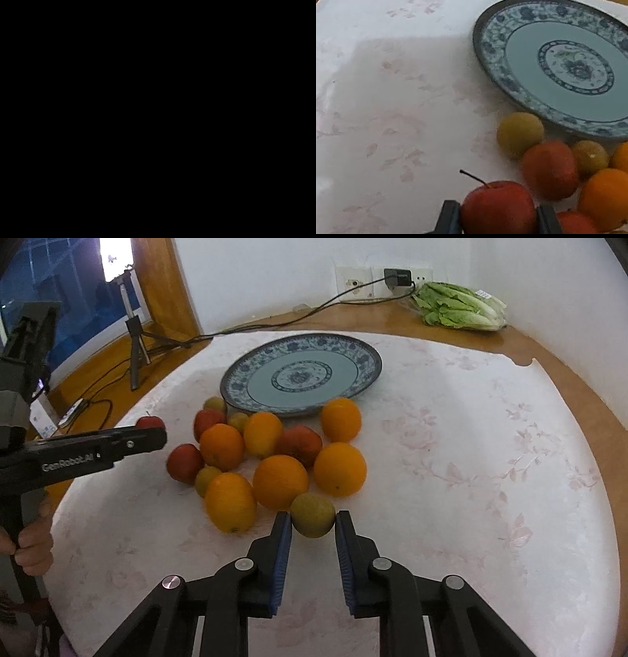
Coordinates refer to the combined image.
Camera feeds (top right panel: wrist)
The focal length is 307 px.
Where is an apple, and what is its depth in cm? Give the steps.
Pixel: (499, 219)
Endpoints: (460, 214), (535, 214)
Span in pixels = 535 - 460 = 75 px
Actual span ≈ 2.8 cm
Distance = focal length * actual span / span in pixels = 307 * 2.8 / 75 = 11.5 cm
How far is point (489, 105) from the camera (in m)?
0.21
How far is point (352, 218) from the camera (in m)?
0.14
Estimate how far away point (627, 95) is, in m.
0.23
